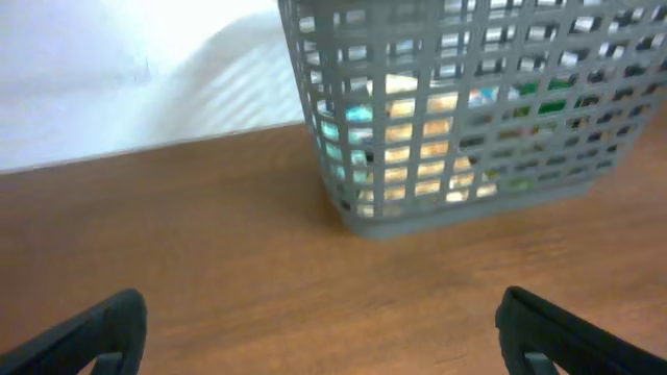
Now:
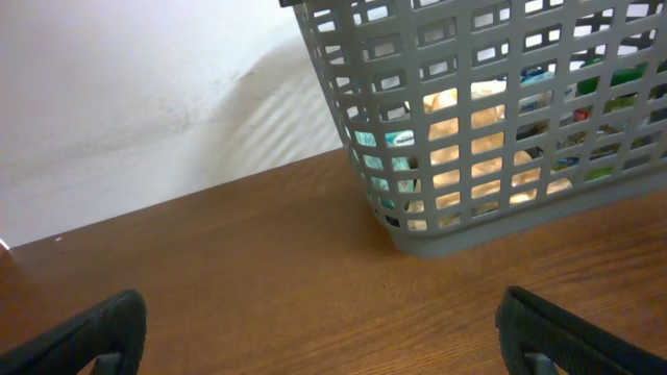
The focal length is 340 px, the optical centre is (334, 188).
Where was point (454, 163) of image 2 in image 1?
[405, 161]
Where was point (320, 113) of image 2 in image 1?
[286, 84]
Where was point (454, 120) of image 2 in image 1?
[409, 125]
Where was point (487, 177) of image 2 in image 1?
[430, 175]
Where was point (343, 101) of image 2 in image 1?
[314, 94]
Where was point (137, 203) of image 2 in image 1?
[84, 151]
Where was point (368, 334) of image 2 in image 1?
[311, 301]
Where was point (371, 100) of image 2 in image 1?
[340, 99]
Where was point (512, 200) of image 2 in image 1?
[448, 197]
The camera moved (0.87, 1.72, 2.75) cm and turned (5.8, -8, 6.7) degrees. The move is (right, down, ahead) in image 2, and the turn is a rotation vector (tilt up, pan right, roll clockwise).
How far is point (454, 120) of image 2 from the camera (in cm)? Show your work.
Same point in image 1: (409, 125)
Lens distortion: small
Without the rotation = (409, 125) rotated by (-5.8, 8, -6.7) degrees = (453, 147)
Shift in y = 147 − 120 = 27 px
Pixels from centre = 147 − 188 = -41 px
Depth = (focal length × move down − pixels from centre × move ahead) / shift = (340 × 1.72 − (-41) × 2.75) / 27 = (584.8 − (-112.75)) / 27 = 697.55 / 27 = 25.8 cm
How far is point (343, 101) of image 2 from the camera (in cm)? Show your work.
Same point in image 1: (314, 94)
Lens distortion: small
Without the rotation = (314, 94) rotated by (-5.8, 8, -6.7) degrees = (353, 130)
Shift in y = 130 − 101 = 29 px
Pixels from centre = 130 − 188 = -58 px
Depth = (focal length × move down − pixels from centre × move ahead) / shift = (340 × 1.72 − (-58) × 2.75) / 29 = (584.8 − (-159.5)) / 29 = 744.3 / 29 = 25.7 cm
